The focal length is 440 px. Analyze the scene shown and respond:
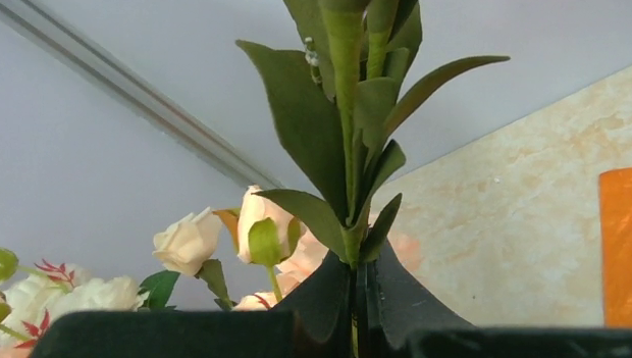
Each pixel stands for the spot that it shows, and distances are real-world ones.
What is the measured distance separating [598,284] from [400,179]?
360 mm

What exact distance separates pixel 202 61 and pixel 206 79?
2.7 centimetres

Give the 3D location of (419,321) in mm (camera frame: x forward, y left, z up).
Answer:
(75, -18, -25)

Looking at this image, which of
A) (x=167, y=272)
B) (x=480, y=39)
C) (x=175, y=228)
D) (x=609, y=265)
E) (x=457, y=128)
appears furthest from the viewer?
(x=457, y=128)

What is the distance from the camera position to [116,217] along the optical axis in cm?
48.7

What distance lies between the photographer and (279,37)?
21.70 inches

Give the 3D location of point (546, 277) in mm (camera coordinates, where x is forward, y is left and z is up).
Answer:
(538, -299, -128)

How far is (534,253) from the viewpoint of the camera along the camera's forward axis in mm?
563

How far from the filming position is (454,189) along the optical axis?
693 mm

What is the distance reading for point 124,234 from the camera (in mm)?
485

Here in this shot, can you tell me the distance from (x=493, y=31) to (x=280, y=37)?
279mm

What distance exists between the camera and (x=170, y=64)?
1.880 feet

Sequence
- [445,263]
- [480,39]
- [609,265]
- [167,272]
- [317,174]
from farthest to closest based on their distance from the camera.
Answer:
1. [445,263]
2. [480,39]
3. [609,265]
4. [167,272]
5. [317,174]

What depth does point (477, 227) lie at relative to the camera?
0.63 metres

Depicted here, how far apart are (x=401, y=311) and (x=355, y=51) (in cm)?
5.2

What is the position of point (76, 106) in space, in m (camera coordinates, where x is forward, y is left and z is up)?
(0.509, 0.259, 0.079)

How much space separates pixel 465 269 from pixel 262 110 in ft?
1.21

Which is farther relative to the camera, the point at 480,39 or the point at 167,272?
the point at 480,39

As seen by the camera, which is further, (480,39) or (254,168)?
(254,168)

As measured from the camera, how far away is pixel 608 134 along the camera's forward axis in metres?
0.58

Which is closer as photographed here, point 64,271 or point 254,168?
point 64,271

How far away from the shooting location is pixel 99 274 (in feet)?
1.45
